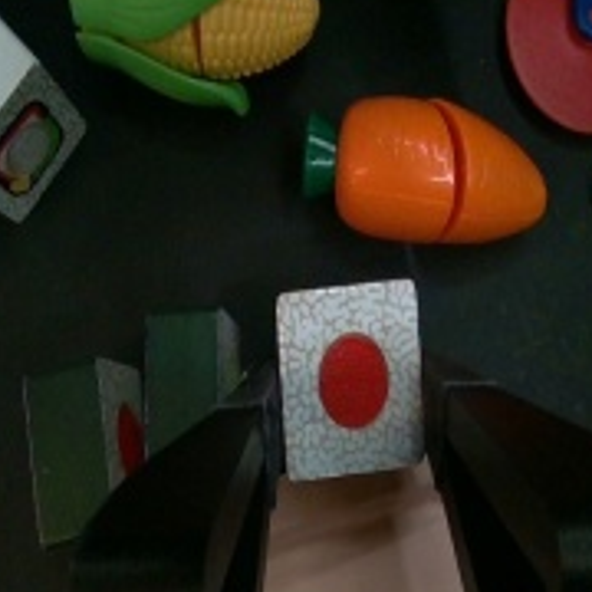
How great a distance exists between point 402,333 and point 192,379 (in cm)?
5.9

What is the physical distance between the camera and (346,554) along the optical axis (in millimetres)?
159

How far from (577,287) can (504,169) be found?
4.5 cm

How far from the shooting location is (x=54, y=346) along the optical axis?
0.175m

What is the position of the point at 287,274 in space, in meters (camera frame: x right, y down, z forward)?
(-0.003, -0.005, 0.174)

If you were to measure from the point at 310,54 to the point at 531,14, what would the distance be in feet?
0.251

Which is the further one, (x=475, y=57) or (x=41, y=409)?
(x=475, y=57)

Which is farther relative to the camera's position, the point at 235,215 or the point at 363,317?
the point at 235,215

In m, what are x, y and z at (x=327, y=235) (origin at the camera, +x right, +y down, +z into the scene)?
(0.011, -0.015, 0.175)

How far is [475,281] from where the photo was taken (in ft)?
0.557

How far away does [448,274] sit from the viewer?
171mm

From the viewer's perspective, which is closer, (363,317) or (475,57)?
(363,317)

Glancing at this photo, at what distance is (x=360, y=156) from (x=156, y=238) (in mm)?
73

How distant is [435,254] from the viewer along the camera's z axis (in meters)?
0.172

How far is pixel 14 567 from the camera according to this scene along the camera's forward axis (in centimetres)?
16.6

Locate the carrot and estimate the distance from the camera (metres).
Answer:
(439, 169), 0.149 metres

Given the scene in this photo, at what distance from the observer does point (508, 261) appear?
17.0cm

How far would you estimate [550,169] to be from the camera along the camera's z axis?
0.174 metres
